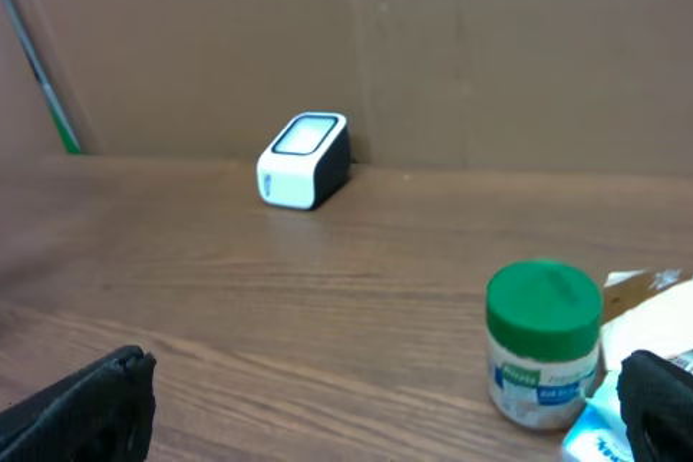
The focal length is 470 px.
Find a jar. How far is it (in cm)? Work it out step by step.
Position in the image: (543, 316)
Endpoints: (544, 260), (544, 428)
Size in the image = 428 − 260 = 168 px
Real size ≈ 9.9 cm
Depth = focal length × real size ÷ size in the image = 470 × 9.9 ÷ 168 = 27.7 cm
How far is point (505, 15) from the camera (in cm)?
53.8
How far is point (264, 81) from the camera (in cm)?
70.8
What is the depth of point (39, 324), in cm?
43.7
